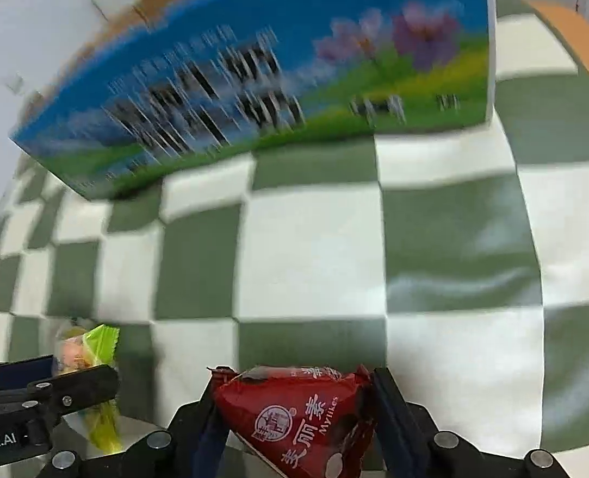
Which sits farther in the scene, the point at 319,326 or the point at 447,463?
the point at 319,326

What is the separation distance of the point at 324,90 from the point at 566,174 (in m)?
0.143

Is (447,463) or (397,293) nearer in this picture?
(447,463)

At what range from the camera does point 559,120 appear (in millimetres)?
148

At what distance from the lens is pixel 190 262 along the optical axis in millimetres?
214

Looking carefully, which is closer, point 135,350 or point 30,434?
point 30,434

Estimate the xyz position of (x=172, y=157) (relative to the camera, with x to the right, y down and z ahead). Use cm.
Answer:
(-8.9, -6.2, 23.2)

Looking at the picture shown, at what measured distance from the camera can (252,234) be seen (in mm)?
198

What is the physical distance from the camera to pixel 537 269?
0.439 ft

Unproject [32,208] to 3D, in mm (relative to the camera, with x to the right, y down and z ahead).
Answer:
(-339, -55, 341)

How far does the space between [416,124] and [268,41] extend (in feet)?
0.316

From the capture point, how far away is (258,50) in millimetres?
151

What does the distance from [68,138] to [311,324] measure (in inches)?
8.76

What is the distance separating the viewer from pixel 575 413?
102 mm

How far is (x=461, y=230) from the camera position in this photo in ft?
0.510

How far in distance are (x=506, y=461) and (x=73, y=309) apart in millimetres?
317

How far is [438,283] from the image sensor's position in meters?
0.150
